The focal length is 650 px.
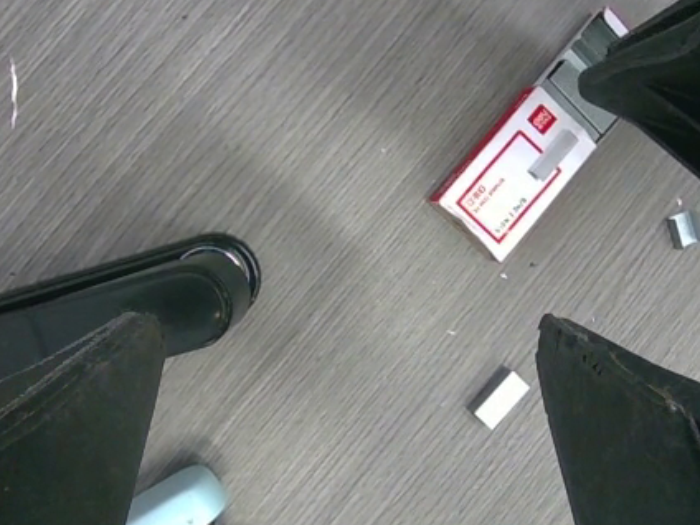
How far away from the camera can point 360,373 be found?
0.283 m

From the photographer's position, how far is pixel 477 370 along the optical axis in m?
0.293

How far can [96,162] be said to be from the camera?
0.256 m

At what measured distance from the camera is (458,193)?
0.272 m

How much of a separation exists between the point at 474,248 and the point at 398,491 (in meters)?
0.113

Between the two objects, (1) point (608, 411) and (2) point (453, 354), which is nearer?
(1) point (608, 411)

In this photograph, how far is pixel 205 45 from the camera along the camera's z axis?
259 millimetres

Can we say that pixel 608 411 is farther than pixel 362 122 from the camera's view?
No

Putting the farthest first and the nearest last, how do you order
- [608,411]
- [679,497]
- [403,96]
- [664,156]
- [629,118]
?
1. [664,156]
2. [403,96]
3. [629,118]
4. [608,411]
5. [679,497]

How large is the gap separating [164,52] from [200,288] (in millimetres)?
112

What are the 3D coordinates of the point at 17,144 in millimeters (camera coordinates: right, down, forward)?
(-128, -46, 250)

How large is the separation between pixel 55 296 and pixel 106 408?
15.4cm

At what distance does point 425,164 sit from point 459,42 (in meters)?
0.055

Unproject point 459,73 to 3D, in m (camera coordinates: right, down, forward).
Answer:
(0.048, -0.082, 0.279)

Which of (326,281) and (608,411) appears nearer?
(608,411)

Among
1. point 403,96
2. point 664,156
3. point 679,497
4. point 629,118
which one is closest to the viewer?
point 679,497

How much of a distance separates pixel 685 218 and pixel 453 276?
119 millimetres

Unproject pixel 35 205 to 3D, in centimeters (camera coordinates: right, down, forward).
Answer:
(-12.3, -2.2, 25.3)

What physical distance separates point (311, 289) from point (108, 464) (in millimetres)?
162

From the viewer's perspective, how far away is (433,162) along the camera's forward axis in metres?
0.280

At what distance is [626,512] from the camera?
0.102m

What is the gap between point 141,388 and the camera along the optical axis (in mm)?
136

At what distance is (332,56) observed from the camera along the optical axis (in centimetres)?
26.9
